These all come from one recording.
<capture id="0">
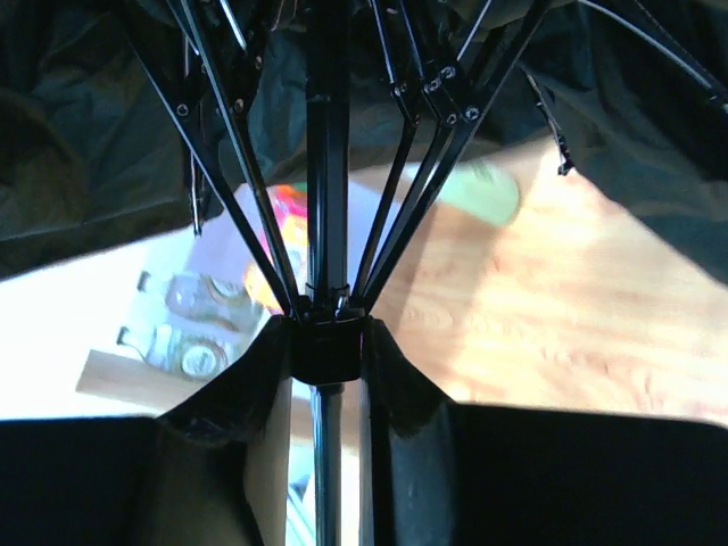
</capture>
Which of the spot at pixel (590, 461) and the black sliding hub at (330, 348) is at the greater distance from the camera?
The black sliding hub at (330, 348).
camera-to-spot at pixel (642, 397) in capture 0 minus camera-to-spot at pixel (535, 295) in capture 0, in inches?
Around -5.1 inches.
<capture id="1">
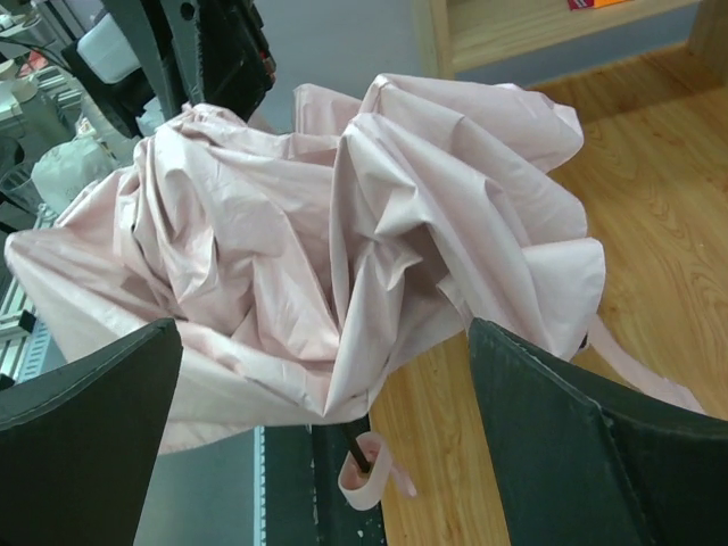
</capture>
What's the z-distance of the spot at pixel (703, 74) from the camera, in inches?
Around 28.1 inches.
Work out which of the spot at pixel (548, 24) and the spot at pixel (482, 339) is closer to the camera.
The spot at pixel (482, 339).
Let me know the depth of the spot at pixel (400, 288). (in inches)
Around 7.8 inches.
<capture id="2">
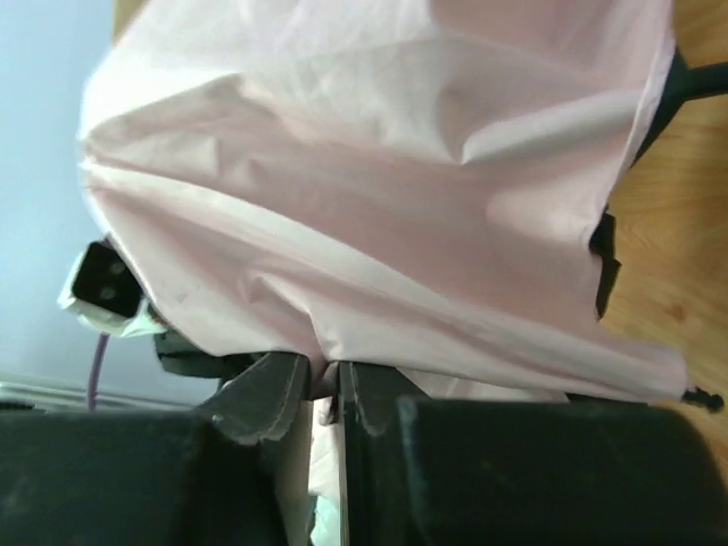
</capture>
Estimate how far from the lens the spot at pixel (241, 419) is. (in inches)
Around 2.9 inches.
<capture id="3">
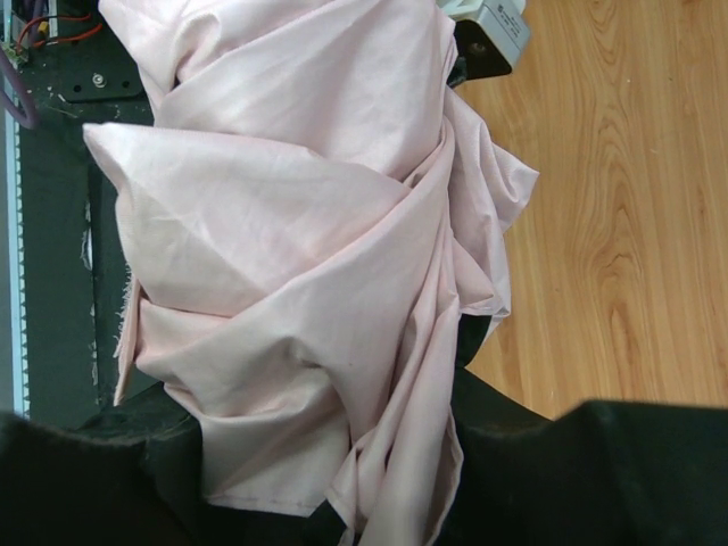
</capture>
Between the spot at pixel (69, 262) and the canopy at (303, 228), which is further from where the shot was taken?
The spot at pixel (69, 262).
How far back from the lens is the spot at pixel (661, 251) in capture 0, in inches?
Around 17.9 inches.
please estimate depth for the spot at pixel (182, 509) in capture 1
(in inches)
Around 20.2 inches.
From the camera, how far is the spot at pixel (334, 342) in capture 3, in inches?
Around 2.9 inches.
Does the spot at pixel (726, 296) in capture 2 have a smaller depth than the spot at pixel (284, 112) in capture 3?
No.
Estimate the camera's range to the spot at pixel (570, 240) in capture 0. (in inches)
Around 21.4 inches.
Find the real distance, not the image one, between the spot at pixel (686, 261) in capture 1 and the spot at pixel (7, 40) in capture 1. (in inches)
Around 35.9 inches.
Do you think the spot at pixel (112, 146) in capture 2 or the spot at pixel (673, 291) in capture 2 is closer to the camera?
The spot at pixel (112, 146) in capture 2.
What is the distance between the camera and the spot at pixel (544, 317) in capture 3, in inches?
Around 16.1 inches.
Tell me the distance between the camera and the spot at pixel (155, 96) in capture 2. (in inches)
Around 4.9 inches.
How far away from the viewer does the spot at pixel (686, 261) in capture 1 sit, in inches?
Around 21.9 inches.
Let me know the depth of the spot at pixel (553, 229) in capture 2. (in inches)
Around 5.3 inches.
